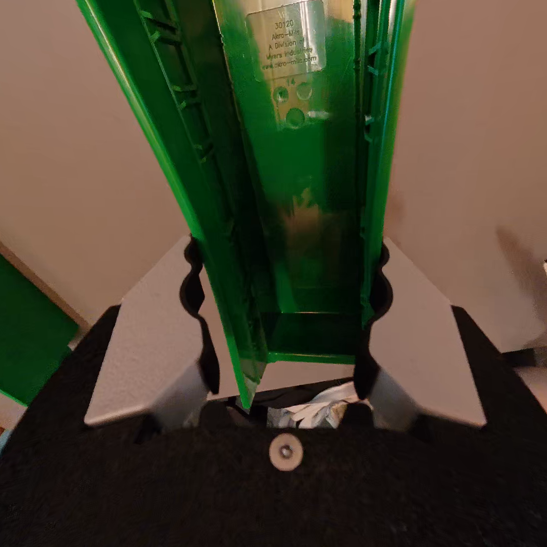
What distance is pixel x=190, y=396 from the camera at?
About 2.8 inches.

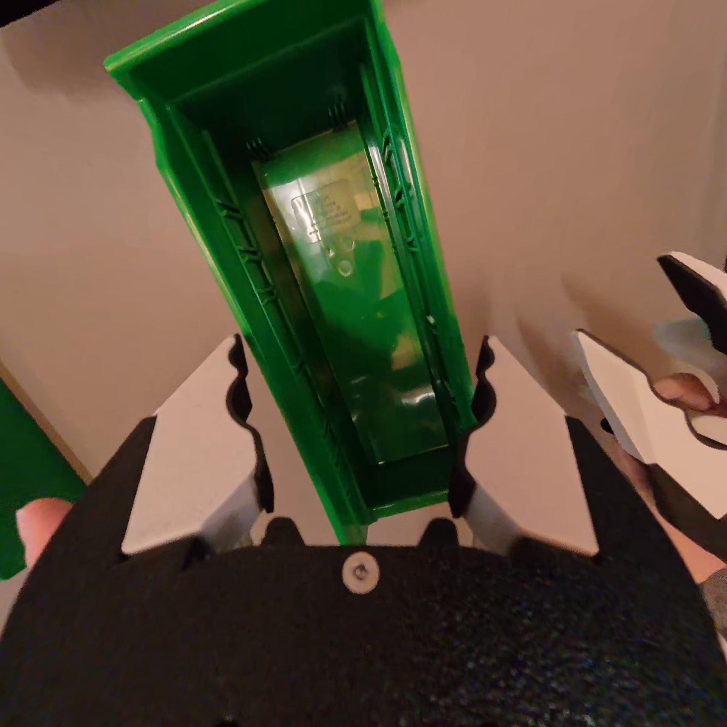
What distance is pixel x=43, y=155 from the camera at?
About 9.2 inches.

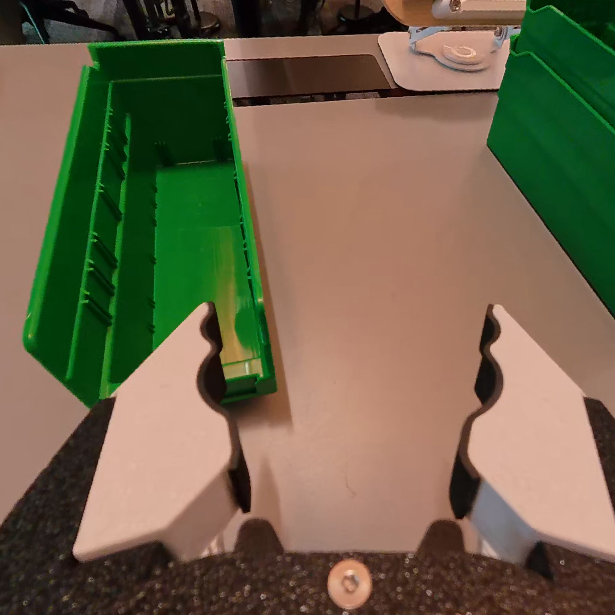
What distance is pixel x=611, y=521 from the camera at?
About 2.1 inches.

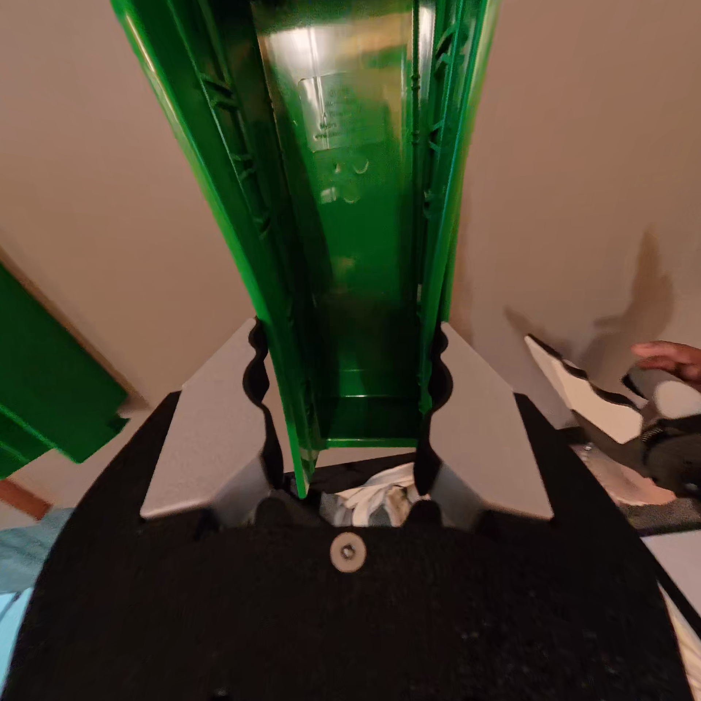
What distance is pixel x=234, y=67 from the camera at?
About 4.8 inches.

